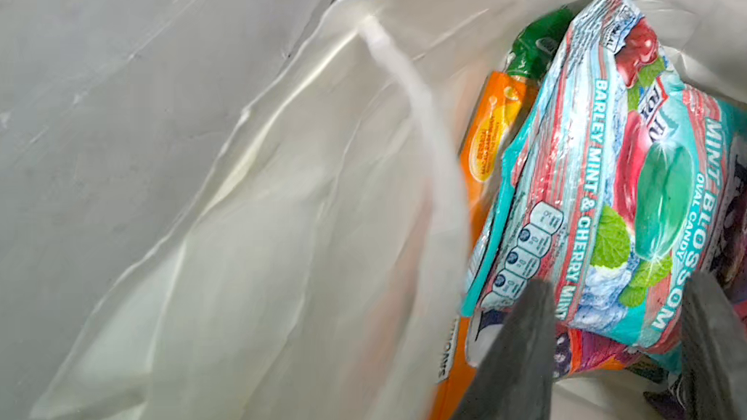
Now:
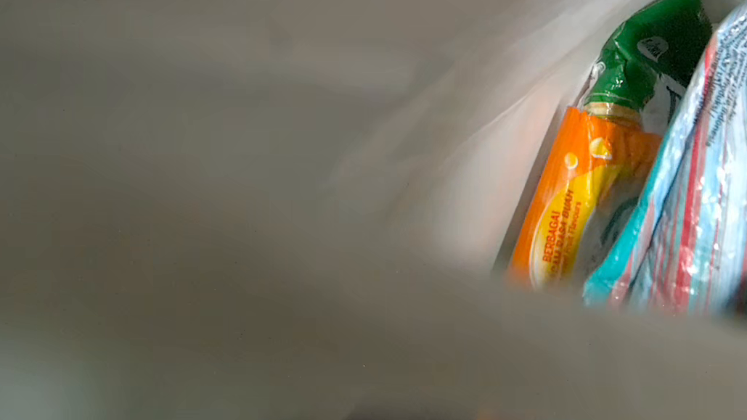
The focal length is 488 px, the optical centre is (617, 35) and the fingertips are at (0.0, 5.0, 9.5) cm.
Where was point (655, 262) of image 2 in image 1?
[540, 139]
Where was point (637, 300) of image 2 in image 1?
[530, 159]
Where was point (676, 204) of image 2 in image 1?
[550, 109]
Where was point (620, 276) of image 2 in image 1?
[522, 149]
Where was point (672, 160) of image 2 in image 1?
[548, 88]
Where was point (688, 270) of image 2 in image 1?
[556, 141]
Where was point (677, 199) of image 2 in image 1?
[551, 106]
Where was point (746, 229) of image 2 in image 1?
[587, 120]
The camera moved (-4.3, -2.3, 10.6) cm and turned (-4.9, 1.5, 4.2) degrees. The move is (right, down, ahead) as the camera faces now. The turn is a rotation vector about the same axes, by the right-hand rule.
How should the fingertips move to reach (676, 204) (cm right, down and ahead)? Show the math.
Same point in image 1: (550, 109)
Lens distortion: small
Corrected for the turn = (550, 109) rotated by (4.9, -1.5, -4.2) degrees = (542, 72)
Disparity in x = 542 - 676 = -134 px
Pixels from centre = 542 - 617 = -75 px
Depth = (focal length · move right - pixels from centre · move ahead) / disparity = (488 · (-4.3) - (-75) · 10.6) / (-134) = (-2098.4 - (-795)) / (-134) = -1303.4 / (-134) = 9.7 cm
Right of the camera ≈ 1.2 cm
Down from the camera ≈ 3.1 cm
Offset = (right, down, depth) - fingertips = (1.2, 3.1, 9.7) - (0.0, 5.0, 9.5) = (1.2, -1.9, 0.2) cm
Between the fingers? maybe
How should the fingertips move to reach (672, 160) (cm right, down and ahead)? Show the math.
Same point in image 1: (548, 88)
Lens distortion: small
Corrected for the turn = (548, 88) rotated by (4.9, -1.5, -4.2) degrees = (538, 52)
Disparity in x = 538 - 672 = -134 px
Pixels from centre = 538 - 617 = -79 px
Depth = (focal length · move right - pixels from centre · move ahead) / disparity = (488 · (-4.3) - (-79) · 10.6) / (-134) = (-2098.4 - (-837.4)) / (-134) = -1261 / (-134) = 9.4 cm
Right of the camera = (x - centre x) · depth / focal length = (672 - 617) · 9.4 / 488 = 1.1 cm
Down from the camera = (y - centre y) · depth / focal length = (160 - 35) · 9.4 / 488 = 2.4 cm
Offset = (right, down, depth) - fingertips = (1.1, 2.4, 9.4) - (0.0, 5.0, 9.5) = (1.1, -2.6, -0.1) cm
Between the fingers? no
